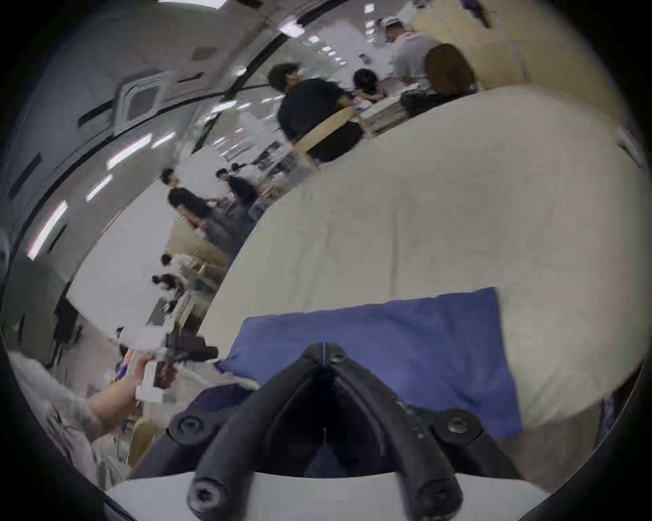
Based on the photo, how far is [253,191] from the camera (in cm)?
300.4

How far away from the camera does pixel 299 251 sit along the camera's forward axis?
0.623 m

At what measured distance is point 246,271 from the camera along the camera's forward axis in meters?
0.876

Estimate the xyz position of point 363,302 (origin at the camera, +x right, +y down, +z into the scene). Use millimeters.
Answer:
(66, 73, 333)

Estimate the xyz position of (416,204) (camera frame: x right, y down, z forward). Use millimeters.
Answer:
(203, -127, 391)

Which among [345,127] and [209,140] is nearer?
[345,127]

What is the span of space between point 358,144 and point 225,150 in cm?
749.6

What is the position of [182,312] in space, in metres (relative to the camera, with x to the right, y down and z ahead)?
(-2.237, 0.799, 2.392)

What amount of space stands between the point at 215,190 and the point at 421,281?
627.3 cm

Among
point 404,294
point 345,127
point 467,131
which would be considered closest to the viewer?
point 404,294

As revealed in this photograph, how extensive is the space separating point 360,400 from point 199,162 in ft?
23.814

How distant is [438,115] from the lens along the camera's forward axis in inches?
24.76

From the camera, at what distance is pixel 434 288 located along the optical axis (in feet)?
0.844

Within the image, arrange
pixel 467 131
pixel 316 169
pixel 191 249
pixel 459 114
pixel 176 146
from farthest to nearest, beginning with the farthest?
1. pixel 176 146
2. pixel 191 249
3. pixel 316 169
4. pixel 459 114
5. pixel 467 131

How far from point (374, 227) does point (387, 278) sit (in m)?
0.159

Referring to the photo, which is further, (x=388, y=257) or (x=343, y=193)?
(x=343, y=193)

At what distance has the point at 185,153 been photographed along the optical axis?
19.518 feet

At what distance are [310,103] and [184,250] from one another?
346.5cm

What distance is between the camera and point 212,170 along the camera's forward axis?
5.231m

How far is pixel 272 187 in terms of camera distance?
11.207 ft

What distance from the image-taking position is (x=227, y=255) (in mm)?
3317

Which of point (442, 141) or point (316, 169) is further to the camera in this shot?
point (316, 169)

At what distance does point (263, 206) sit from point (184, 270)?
6.125 ft
